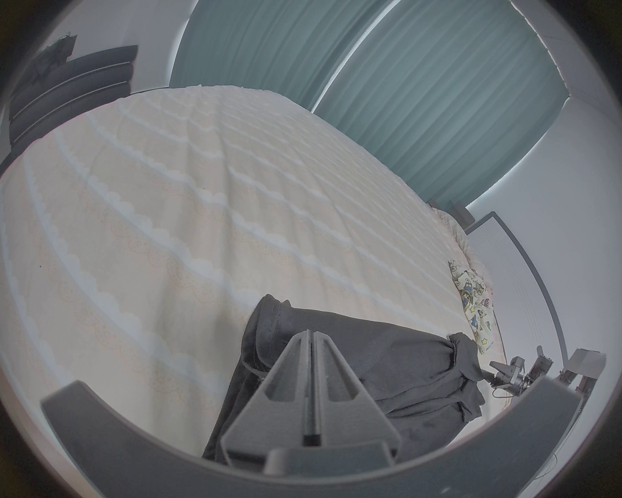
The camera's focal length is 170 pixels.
what is distance of the point at x=292, y=189 to the camera
Tell me briefly.
Looks like 27.6 cm.
Check if the point at x=171, y=355 is closer to camera than the point at x=331, y=139.
yes
depth from camera for the point at x=156, y=243
Tell me briefly.
The point at x=156, y=243 sits about 12.1 cm away.
Give me the depth of the point at x=161, y=230. Tell me briefly.
12.9 cm, roughly.
What's the spatial distance between the point at x=324, y=228 and the point at x=181, y=290? Tell me briefly.
Around 20.5 cm, point to point.
What distance is there between the point at x=331, y=139 and the point at x=161, y=230? Tell me briefly.
I'd say 75.6 cm.
